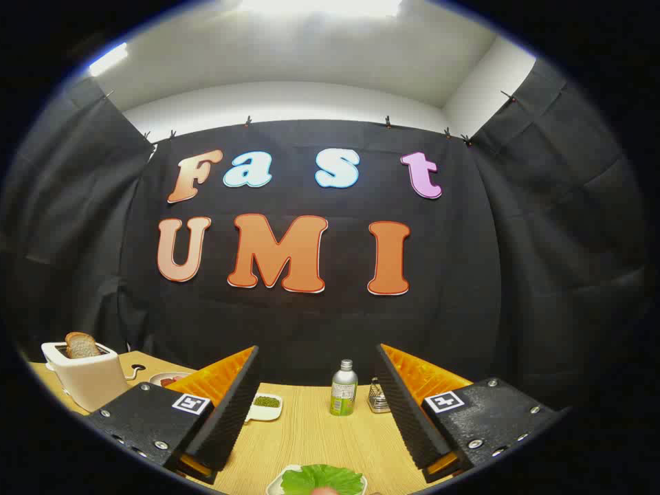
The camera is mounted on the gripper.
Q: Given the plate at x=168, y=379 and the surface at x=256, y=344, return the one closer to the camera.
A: Pretty sure it's the plate at x=168, y=379.
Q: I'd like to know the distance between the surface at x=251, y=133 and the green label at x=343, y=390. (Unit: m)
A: About 1.344 metres, straight-line.
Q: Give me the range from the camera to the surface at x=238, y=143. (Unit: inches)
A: I'd estimate 40.4 inches.
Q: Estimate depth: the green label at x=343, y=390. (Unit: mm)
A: Close to 403 millimetres.
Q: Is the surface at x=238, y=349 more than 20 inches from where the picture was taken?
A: Yes.
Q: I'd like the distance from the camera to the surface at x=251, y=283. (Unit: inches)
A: 30.8 inches, roughly.
